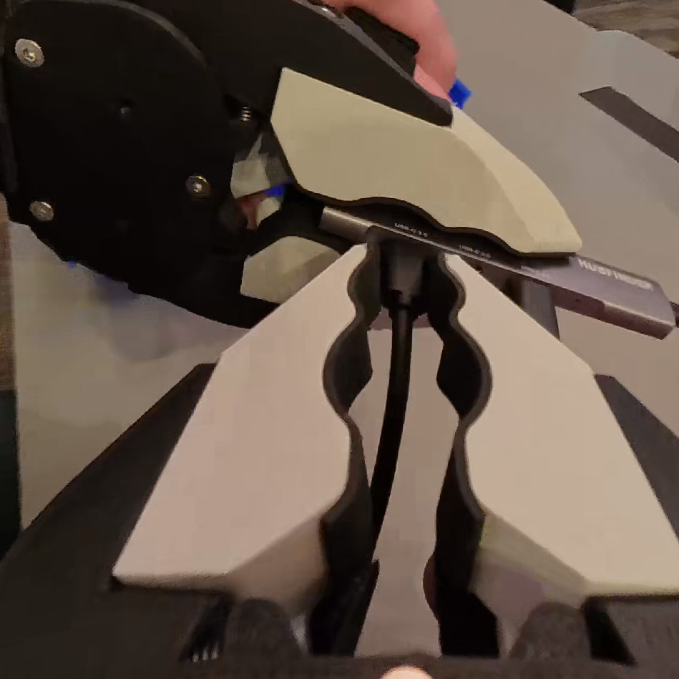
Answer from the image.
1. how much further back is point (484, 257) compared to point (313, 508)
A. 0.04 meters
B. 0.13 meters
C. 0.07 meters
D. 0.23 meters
C
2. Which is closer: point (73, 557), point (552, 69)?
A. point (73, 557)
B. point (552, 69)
A
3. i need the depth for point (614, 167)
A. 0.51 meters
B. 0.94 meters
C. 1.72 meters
A
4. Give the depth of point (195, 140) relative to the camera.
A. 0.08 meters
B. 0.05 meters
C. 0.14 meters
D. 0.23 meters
C
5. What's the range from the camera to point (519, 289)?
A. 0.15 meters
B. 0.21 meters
A
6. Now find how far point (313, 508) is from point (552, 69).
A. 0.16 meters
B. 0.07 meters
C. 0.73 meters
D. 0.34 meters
C
